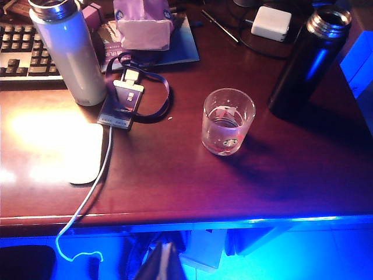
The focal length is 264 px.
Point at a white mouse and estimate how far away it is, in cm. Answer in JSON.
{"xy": [84, 154], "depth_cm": 44.8}
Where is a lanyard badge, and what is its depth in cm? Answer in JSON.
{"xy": [123, 102], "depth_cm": 50.6}
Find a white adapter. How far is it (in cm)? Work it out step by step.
Position in the image: (271, 24)
Edge pixels: (254, 19), (288, 28)
Span in pixels = sqrt((288 - 254)^2 + (28 - 19)^2) = 35 px
Actual span: about 8.0 cm
Distance from the camera = focal length * actual span / span in pixels = 264 * 8.0 / 35 = 60.3 cm
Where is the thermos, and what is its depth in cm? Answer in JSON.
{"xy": [306, 61], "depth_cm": 39.3}
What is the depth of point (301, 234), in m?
1.19
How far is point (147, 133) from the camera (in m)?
0.48
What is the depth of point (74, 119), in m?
0.49
